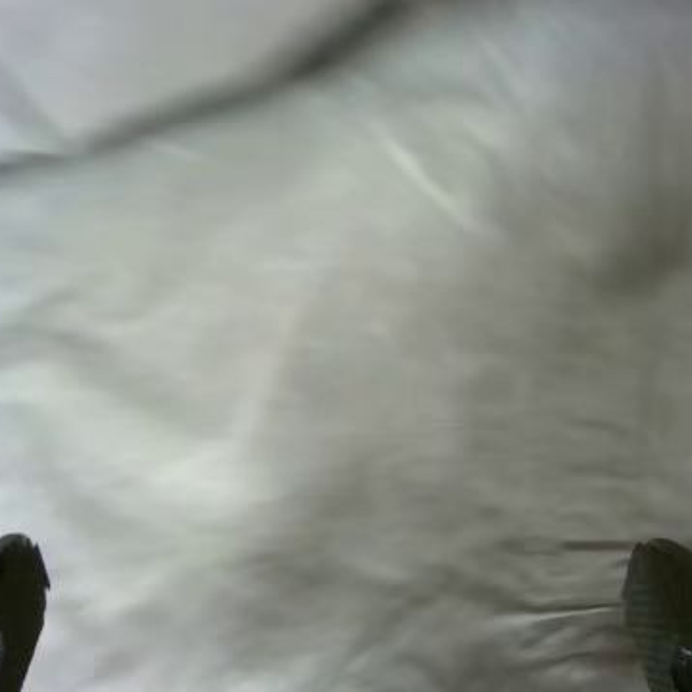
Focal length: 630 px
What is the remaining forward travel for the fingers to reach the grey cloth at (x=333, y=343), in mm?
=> The grey cloth: 100 mm.
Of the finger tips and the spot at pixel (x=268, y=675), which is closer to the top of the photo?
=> The finger tips are nearer the top of the photo than the spot at pixel (x=268, y=675).
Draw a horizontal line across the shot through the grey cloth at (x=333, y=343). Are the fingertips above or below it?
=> The fingertips appear below the grey cloth at (x=333, y=343) in the shot.
